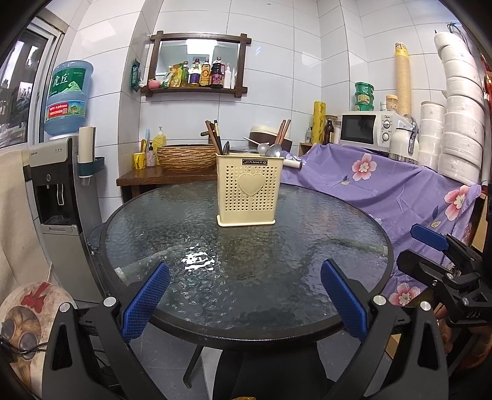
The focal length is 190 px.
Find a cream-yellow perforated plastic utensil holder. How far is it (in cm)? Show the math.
Pixel: (248, 179)
Edges: (249, 154), (250, 225)
Size in pixels = sqrt((250 - 249)**2 + (225 - 154)**2) = 71 px
Physical size ~ 15.8 cm
Depth = focal length * physical size / size in pixels = 190 * 15.8 / 71 = 42.3 cm
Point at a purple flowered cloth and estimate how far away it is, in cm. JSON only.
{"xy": [402, 195], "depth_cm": 60.5}
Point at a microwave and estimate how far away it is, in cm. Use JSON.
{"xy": [368, 130], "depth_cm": 88.4}
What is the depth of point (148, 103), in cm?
108.7
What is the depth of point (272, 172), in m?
0.393
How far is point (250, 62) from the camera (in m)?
1.154
